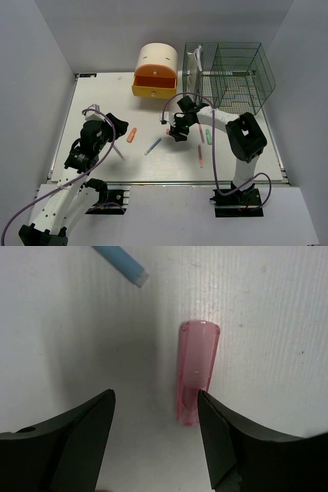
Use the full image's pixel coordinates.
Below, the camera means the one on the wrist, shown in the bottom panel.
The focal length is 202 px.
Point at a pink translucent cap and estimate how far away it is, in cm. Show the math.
Location: (196, 371)
Opposite edges: (183, 425), (201, 320)
Span in pixels = √((201 − 183)² + (425 − 320)²) = 107 px
True span ≈ 8.5 cm
Depth = focal length × true span / span in pixels = 202 × 8.5 / 107 = 16.0 cm
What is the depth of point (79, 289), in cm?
14.4
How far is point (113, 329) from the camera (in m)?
0.15
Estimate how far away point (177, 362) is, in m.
0.16
